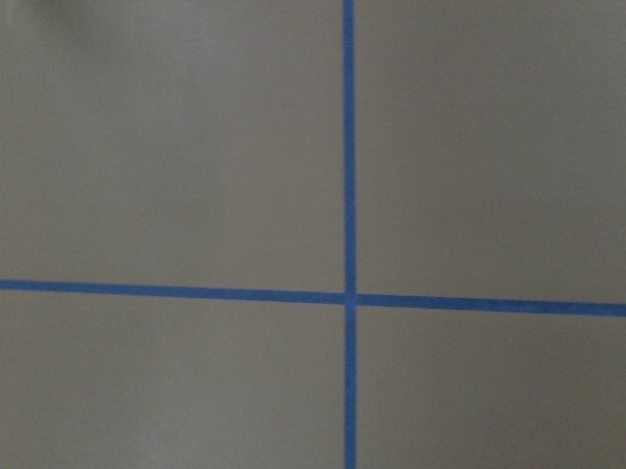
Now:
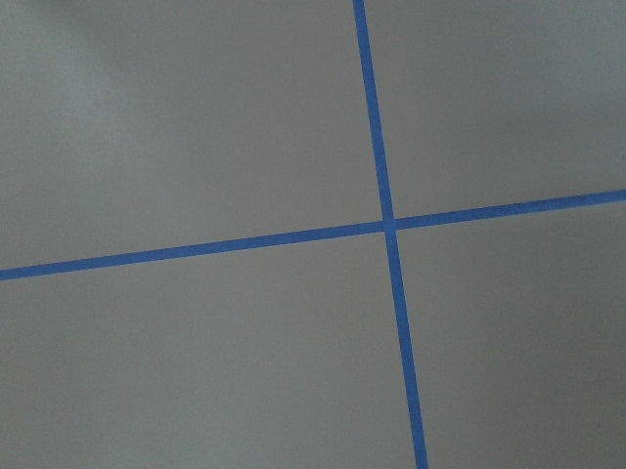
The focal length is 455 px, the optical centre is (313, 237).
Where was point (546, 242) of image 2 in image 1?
[514, 347]
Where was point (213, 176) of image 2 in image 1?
[188, 221]
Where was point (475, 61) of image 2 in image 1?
[468, 138]
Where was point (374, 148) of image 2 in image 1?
[347, 216]
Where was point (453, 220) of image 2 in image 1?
[417, 305]
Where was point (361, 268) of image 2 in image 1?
[315, 338]
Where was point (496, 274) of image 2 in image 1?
[454, 371]
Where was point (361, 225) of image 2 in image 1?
[322, 294]
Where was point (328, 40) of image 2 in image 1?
[317, 98]
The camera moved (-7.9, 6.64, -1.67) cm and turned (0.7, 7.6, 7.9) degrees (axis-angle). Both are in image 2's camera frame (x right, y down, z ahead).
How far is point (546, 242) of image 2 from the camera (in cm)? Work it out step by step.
In image 1: (514, 347)
Lens distortion: small
Without the rotation = (514, 347) rotated by (-0.7, -7.6, -7.9) degrees = (459, 324)
Parallax in x = 459 - 546 = -87 px
Pixels from centre = 459 - 313 = 146 px
Depth = (focal length × move right - pixels from centre × move ahead) / parallax = (455 × (-7.9) - 146 × (-1.67)) / (-87) = (-3594.5 - (-243.82)) / (-87) = -3350.68 / (-87) = 38.5 cm
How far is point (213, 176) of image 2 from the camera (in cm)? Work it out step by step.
In image 1: (188, 221)
Lens distortion: small
Without the rotation = (188, 221) rotated by (-0.7, -7.6, -7.9) degrees = (120, 248)
Parallax in x = 120 - 213 = -93 px
Pixels from centre = 120 - 313 = -193 px
Depth = (focal length × move right - pixels from centre × move ahead) / parallax = (455 × (-7.9) - (-193) × (-1.67)) / (-93) = (-3594.5 - 322.31) / (-93) = -3916.81 / (-93) = 42.1 cm
